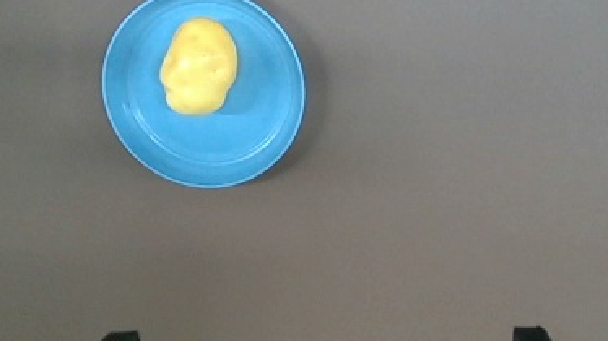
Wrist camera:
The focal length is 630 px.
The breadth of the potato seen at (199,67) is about 67 mm.
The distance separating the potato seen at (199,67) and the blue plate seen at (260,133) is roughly 96 mm.
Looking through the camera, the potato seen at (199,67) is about 576 mm away.
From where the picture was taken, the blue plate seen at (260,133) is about 631 mm away.
